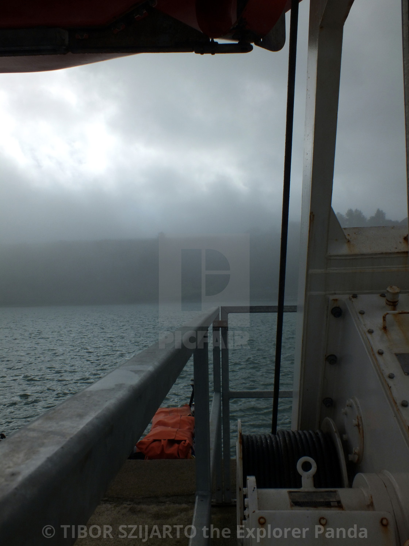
Input: If you measured the vertical railing post at (225,409) with a tape, what would you get along its longest side?
A) 5.3 ft B) 3.3 ft
Output: B
Input: If you measured the rusty metal plate at (315,499) with a tape, what would you get along its longest side?
A) 0.9 ft B) 0.5 ft C) 1.7 ft D) 0.3 ft
Output: B
Input: If you measured the white lifting eye with a tape, what would you get along its longest side in feet?
Output: 0.3 ft
Input: If you measured the black cable on drum at (287,456) with a tape, what would you get along its longest side?
A) 2.4 ft B) 1.3 ft C) 4.6 ft
Output: B
